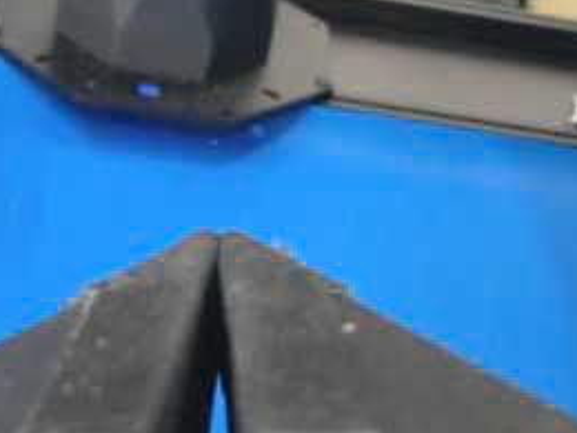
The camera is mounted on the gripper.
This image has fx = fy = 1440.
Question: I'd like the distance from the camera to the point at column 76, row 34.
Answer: 31.5 inches

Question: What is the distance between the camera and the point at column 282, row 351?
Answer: 4.3 inches

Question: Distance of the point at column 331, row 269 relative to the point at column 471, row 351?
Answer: 3.1 inches

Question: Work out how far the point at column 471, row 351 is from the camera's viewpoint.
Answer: 26.3 inches

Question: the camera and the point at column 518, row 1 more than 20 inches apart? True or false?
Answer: true

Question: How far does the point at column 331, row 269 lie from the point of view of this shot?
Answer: 27.5 inches

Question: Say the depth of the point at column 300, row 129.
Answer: 31.9 inches

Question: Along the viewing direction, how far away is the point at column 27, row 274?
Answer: 25.4 inches

